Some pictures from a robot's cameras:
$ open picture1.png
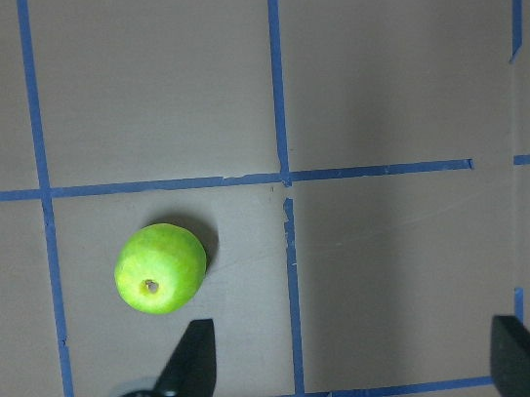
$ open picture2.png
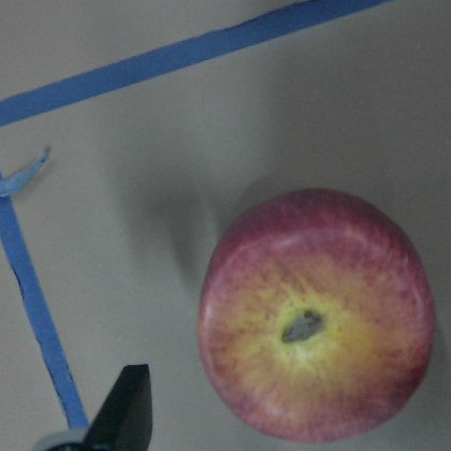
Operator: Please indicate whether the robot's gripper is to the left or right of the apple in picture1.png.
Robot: right
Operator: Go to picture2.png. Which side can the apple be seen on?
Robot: right
